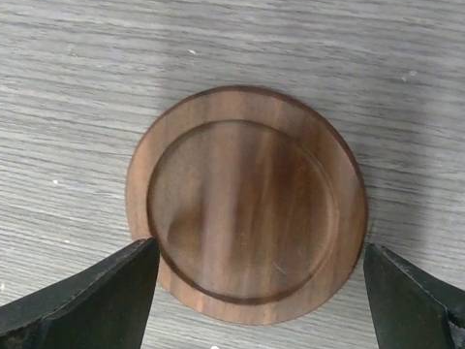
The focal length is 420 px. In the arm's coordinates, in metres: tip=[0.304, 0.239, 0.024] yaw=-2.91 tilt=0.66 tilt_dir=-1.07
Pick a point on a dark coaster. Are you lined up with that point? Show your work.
Dark coaster: pixel (245, 216)
Spot straight below the gripper: (259, 248)
Error right in the image: about -0.005 m
Error up in the image: about 0.012 m
Image right, in the arm's axes = (cos(yaw), sin(yaw)) = (cos(-2.91), sin(-2.91)) = (-0.973, -0.230)
Image up, in the arm's axes = (-sin(yaw), cos(yaw)) = (0.230, -0.973)
Move = error right * image right + error up * image up = -0.005 * (-0.973, -0.230) + 0.012 * (0.230, -0.973) = (0.008, -0.011) m
New position = tip + move = (0.304, 0.239) + (0.008, -0.011) = (0.312, 0.228) m
Length of the move = sqrt(0.008^2 + (-0.011)^2) = 0.014 m
Lined up (within 0.02 m)? 0.014 < 0.02, so yes
